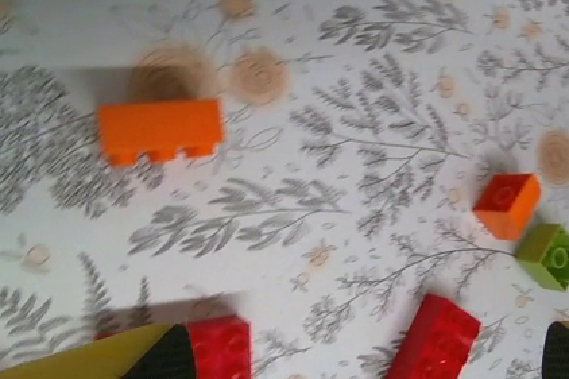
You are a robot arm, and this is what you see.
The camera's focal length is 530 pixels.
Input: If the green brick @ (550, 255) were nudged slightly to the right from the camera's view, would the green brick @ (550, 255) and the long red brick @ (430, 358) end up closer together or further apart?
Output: further apart
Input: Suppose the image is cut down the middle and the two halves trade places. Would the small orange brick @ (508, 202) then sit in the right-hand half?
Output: no
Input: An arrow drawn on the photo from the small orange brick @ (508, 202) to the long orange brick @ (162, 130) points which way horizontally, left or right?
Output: left
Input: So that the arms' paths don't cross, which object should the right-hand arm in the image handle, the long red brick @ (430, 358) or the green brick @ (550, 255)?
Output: the green brick
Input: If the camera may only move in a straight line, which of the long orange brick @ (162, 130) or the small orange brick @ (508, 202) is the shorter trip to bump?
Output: the long orange brick
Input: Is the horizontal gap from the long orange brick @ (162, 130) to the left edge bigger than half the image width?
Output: no
